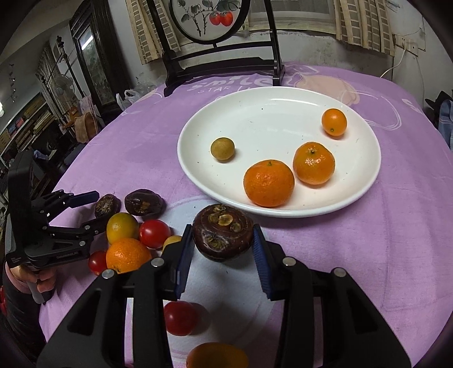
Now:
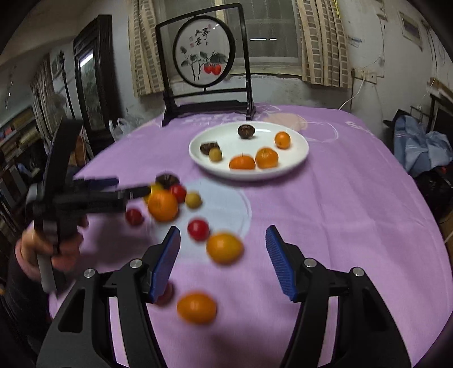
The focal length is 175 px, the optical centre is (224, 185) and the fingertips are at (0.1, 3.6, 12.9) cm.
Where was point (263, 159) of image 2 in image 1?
[310, 168]
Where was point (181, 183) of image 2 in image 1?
[164, 206]
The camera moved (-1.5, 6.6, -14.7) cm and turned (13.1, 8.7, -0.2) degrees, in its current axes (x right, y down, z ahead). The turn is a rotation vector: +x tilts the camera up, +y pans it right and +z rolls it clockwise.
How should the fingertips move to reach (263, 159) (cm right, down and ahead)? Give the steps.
Match in image 1: (310, 168)
Lens distortion: small
Corrected for the turn = (310, 168) rotated by (-13.1, -8.7, 0.2) degrees = (279, 208)
Parallax in y = 208 - 159 = 49 px
Pixels from centre = 208 - 185 = 23 px
Depth = (focal length * move down - pixels from centre * move ahead) / parallax = (175 * 6.6 - 23 * (-14.7)) / 49 = (1155 - (-338.1)) / 49 = 1493.1 / 49 = 30.5 cm
Right of the camera ≈ 7.1 cm
Down from the camera ≈ -4.6 cm
From the fingertips = (right, down, depth) - fingertips = (7.1, -4.6, 30.5) - (0.1, 3.6, 12.9) = (7.0, -8.2, 17.6) cm
Would the fingertips close on that exact spot? no
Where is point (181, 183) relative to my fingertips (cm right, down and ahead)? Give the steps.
Match in image 1: (164, 206)
Lens distortion: small
Corrected for the turn = (164, 206) rotated by (-13.1, -8.7, 0.2) degrees = (127, 251)
Parallax in y = 251 - 183 = 68 px
Pixels from centre = 251 - 185 = 66 px
Depth = (focal length * move down - pixels from centre * move ahead) / parallax = (175 * 6.6 - 66 * (-14.7)) / 68 = (1155 - (-970.2)) / 68 = 2125.2 / 68 = 31.3 cm
Right of the camera ≈ -7.9 cm
Down from the camera ≈ -0.3 cm
From the fingertips = (right, down, depth) - fingertips = (-7.9, -0.3, 31.3) - (0.1, 3.6, 12.9) = (-8.0, -3.9, 18.4) cm
Would the fingertips close on that exact spot? no
